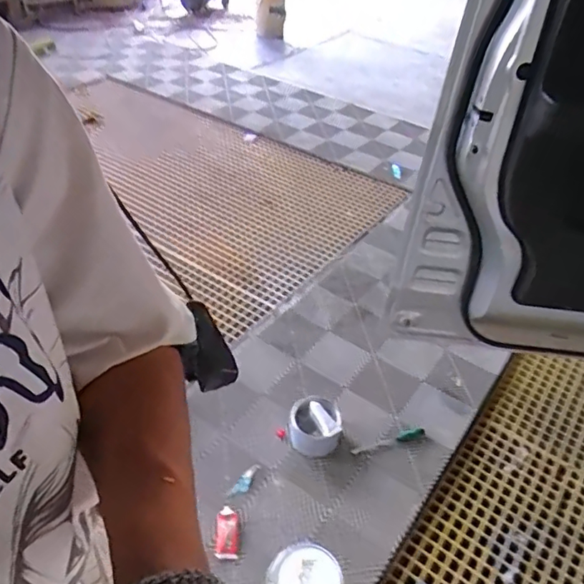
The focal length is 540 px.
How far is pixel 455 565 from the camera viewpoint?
4.648 feet

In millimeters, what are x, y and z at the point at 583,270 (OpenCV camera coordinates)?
(686, -50, 1280)

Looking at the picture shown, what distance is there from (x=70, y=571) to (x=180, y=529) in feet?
0.32

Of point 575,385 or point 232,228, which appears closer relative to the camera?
point 575,385

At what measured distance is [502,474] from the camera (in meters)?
1.60

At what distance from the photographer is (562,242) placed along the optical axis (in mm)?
1272

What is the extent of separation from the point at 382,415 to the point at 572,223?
0.80 m

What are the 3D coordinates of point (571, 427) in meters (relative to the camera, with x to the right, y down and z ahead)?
(0.885, 0.429, 1.724)

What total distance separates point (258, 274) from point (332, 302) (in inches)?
15.40

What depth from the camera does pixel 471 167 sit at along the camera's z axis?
1238 mm

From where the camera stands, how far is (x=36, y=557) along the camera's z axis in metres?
0.31

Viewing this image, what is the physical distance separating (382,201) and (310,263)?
57.0cm

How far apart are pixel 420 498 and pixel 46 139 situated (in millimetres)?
1481

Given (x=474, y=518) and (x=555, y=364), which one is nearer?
(x=474, y=518)

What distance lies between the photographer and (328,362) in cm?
188.3

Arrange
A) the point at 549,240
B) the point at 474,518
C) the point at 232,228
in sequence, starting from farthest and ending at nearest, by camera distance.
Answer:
the point at 232,228 > the point at 474,518 > the point at 549,240

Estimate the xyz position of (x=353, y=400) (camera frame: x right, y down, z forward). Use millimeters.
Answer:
(197, 350, 1757)

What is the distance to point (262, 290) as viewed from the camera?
2251 millimetres

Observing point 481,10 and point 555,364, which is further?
point 555,364

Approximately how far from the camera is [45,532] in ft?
1.01

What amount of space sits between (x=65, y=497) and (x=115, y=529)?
38mm

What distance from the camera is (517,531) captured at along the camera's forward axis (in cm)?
148.1

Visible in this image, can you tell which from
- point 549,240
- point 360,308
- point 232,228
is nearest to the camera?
point 549,240
